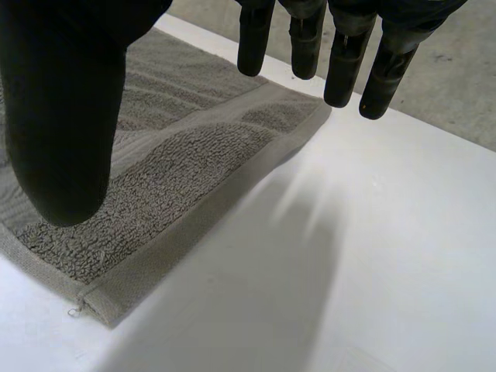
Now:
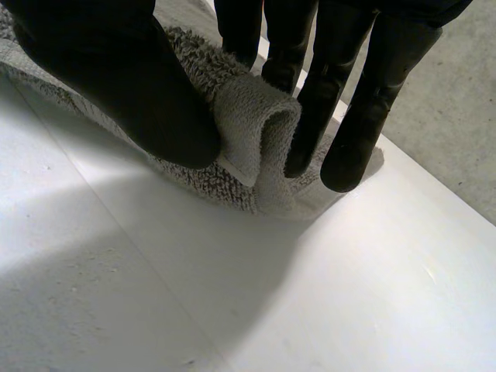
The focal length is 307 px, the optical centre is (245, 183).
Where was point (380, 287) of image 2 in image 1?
[333, 204]
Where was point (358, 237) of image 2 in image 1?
[311, 175]
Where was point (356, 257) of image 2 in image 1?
[312, 189]
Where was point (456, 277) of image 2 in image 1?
[398, 179]
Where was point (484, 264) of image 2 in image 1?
[426, 163]
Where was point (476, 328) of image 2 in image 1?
[413, 211]
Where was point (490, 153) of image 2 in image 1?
[418, 68]
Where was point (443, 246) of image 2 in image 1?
[387, 160]
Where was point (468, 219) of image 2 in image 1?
[413, 130]
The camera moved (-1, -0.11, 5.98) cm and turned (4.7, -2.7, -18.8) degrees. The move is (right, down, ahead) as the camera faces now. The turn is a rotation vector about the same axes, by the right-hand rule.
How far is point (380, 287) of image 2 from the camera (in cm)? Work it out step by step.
Same point in image 1: (333, 204)
Lens distortion: small
With the camera's turn undone = (333, 204) rotated by (-4.7, 2.7, 18.8) degrees = (334, 260)
Shift in x = 334 − 380 = -46 px
Pixels from centre = 334 − 245 = 89 px
Depth = (focal length × move right − pixels from centre × move ahead) / shift = (307 × (-1) − 89 × 5.98) / (-46) = (-307 − 532.22) / (-46) = -839.22 / (-46) = 18.2 cm
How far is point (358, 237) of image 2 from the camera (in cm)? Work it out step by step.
Same point in image 1: (311, 175)
Lens distortion: small
With the camera's turn undone = (311, 175) rotated by (-4.7, 2.7, 18.8) degrees = (321, 224)
Shift in x = 321 − 358 = -37 px
Pixels from centre = 321 − 245 = 76 px
Depth = (focal length × move right − pixels from centre × move ahead) / shift = (307 × (-1) − 76 × 5.98) / (-37) = (-307 − 454.48) / (-37) = -761.48 / (-37) = 20.6 cm
